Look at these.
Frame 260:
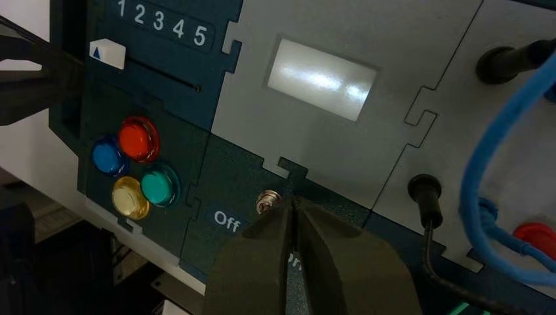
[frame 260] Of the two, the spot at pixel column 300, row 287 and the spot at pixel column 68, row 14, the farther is the spot at pixel column 68, row 14.
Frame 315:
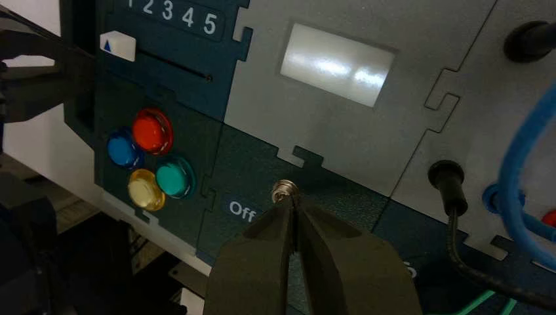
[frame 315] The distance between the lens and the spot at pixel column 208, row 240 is 193 millimetres.
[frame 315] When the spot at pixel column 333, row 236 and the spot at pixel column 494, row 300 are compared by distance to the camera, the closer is the spot at pixel column 333, row 236.
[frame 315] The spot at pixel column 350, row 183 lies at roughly 141 millimetres from the camera.
